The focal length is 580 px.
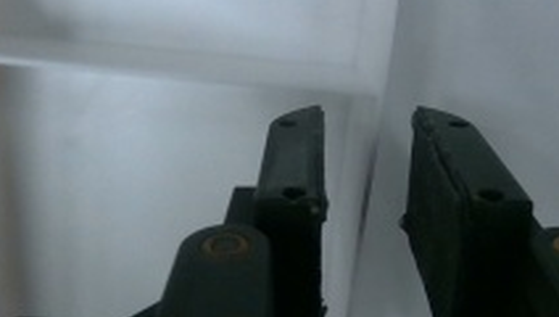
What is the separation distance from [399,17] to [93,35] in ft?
0.210

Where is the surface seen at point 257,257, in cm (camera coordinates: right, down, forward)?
(-0.3, 1.2, 6.8)

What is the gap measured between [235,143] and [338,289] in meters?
0.040

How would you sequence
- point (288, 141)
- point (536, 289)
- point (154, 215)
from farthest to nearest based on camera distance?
point (154, 215), point (288, 141), point (536, 289)

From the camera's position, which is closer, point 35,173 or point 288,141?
point 288,141

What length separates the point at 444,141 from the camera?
8.7cm

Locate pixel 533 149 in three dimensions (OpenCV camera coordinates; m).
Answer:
(0.060, -0.002, 0.131)

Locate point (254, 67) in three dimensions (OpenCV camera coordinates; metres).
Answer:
(-0.005, -0.019, 0.121)

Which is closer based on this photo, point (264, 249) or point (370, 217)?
point (264, 249)

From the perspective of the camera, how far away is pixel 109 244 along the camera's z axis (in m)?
0.133

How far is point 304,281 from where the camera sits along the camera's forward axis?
0.249 feet

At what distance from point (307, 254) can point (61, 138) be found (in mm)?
72

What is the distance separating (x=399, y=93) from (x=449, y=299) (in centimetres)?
5.9

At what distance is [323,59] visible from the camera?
12.3cm

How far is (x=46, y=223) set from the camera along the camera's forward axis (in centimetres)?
13.0

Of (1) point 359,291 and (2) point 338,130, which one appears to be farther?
(1) point 359,291

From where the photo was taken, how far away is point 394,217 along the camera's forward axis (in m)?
0.121

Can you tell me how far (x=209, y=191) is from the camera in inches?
5.13

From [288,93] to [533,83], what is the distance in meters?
0.056

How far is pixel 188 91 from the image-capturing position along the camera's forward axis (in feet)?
0.403

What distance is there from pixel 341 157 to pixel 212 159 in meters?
0.031

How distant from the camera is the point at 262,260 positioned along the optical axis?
2.66 inches

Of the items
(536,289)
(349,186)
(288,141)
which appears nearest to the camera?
(536,289)
